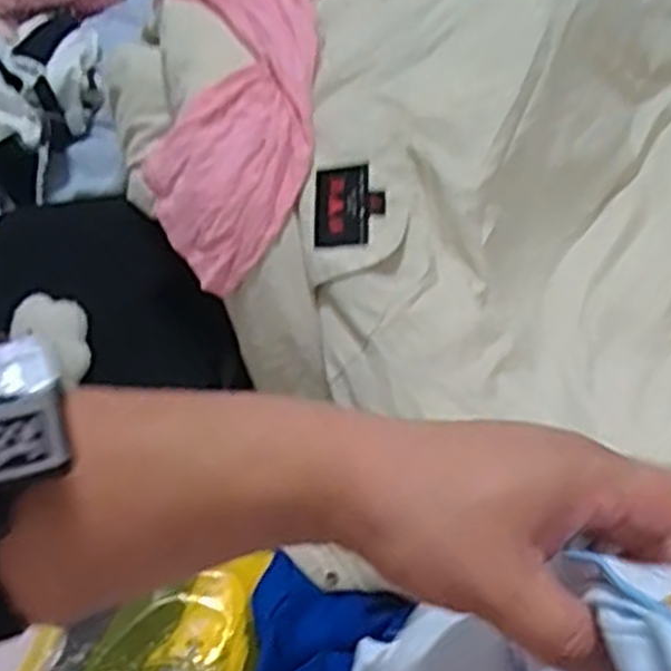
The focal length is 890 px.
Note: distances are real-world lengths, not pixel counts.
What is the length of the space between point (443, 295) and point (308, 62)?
221 millimetres

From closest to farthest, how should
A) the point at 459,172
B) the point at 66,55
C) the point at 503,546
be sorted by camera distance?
the point at 503,546 < the point at 459,172 < the point at 66,55

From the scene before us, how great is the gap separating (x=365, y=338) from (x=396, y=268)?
0.058 metres

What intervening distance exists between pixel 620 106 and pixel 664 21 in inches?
5.63

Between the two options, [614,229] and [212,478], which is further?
[614,229]

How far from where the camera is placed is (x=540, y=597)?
0.824ft

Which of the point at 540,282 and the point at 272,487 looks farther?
the point at 540,282

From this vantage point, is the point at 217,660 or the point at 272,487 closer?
the point at 272,487

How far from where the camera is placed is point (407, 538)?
25.9 centimetres

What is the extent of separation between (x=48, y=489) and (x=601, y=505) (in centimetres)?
16.2

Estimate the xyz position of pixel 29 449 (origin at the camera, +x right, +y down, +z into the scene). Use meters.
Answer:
(-0.076, 0.028, 0.220)

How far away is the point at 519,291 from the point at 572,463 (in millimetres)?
472

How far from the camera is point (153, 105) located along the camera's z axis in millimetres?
811

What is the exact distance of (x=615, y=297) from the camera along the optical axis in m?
0.754

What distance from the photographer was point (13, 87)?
0.940 meters

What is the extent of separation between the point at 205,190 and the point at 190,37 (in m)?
0.147

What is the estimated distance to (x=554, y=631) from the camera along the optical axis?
0.251 m

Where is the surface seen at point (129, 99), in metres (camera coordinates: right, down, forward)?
(-0.184, -0.209, 0.830)

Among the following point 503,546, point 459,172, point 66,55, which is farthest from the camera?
point 66,55

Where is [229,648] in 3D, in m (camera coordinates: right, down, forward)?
(-0.091, 0.267, 0.742)

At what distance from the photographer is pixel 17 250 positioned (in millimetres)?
866

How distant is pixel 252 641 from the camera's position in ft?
2.461

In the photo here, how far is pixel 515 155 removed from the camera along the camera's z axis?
0.736 meters
